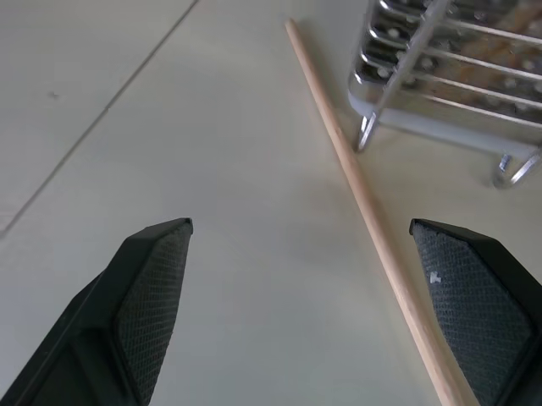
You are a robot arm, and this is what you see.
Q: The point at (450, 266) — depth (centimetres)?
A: About 8 cm.
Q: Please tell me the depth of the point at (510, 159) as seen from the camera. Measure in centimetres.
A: About 13 cm.
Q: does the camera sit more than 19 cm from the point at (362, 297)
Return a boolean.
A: False
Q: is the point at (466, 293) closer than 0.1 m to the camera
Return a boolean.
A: True
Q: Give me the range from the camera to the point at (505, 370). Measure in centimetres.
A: About 6 cm.
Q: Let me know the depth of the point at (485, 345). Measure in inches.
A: About 3 in.
